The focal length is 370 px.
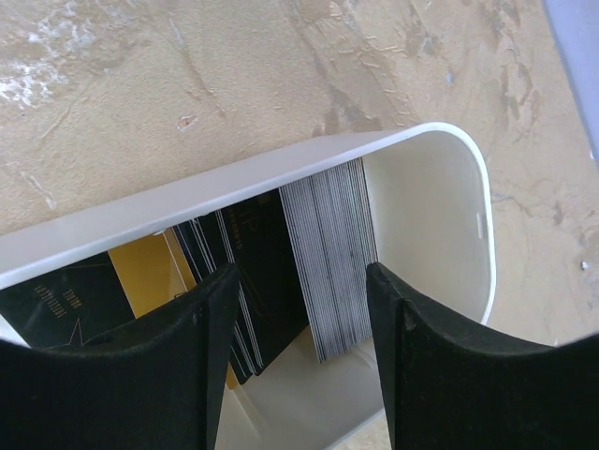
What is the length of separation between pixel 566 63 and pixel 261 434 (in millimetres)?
349

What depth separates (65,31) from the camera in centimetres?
13.7

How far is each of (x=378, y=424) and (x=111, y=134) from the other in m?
0.247

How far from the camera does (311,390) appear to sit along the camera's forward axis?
15.5cm

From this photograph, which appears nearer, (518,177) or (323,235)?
(323,235)

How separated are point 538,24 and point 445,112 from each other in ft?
0.375

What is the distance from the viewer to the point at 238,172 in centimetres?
13.1

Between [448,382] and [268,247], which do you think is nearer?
[448,382]

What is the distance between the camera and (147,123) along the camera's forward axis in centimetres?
15.6

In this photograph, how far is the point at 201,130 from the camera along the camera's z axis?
0.167 meters

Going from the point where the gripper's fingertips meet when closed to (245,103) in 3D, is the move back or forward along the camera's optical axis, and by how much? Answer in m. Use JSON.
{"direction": "forward", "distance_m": 0.025}

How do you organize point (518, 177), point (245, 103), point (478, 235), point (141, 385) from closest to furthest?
point (141, 385) → point (478, 235) → point (245, 103) → point (518, 177)

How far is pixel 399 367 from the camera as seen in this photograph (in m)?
0.098

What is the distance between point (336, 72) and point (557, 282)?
0.303 metres

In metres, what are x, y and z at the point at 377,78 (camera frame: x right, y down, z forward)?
(0.041, -0.086, 0.209)

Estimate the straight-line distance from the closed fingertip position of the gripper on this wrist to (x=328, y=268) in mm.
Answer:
17

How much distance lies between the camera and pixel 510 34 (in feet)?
0.840

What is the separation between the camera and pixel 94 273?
0.142 metres

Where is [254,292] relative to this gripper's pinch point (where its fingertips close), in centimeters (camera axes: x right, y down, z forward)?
(-2.1, 1.1, 0.8)

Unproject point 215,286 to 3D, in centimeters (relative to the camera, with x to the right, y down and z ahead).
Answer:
(-2.8, 1.7, 11.4)

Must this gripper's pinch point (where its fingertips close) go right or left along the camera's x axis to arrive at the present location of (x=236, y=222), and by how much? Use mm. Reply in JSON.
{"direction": "left", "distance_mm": 27}

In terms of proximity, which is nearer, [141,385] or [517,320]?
[141,385]

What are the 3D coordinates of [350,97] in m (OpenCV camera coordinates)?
(0.025, -0.073, 0.202)

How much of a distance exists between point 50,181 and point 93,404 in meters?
0.122

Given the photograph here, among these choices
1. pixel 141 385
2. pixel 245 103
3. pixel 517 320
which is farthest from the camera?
pixel 517 320

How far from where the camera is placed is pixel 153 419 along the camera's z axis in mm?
69

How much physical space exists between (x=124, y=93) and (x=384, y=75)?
13.8cm
